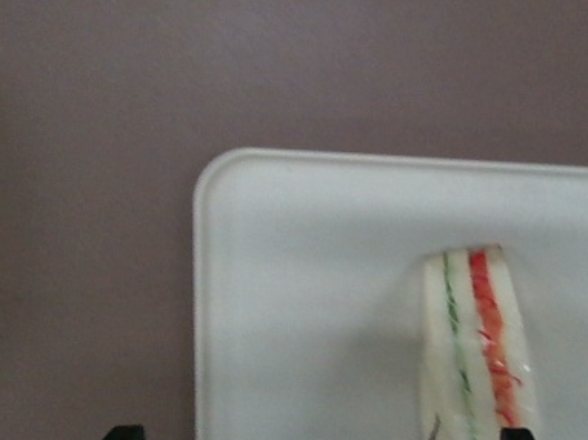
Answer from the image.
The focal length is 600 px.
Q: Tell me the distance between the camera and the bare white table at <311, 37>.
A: Not in view.
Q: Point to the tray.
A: <290, 326>
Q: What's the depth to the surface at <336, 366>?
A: Approx. 37.4 cm.
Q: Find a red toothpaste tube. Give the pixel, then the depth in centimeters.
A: Red toothpaste tube not visible.
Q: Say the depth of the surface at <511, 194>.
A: Approx. 34.3 cm.
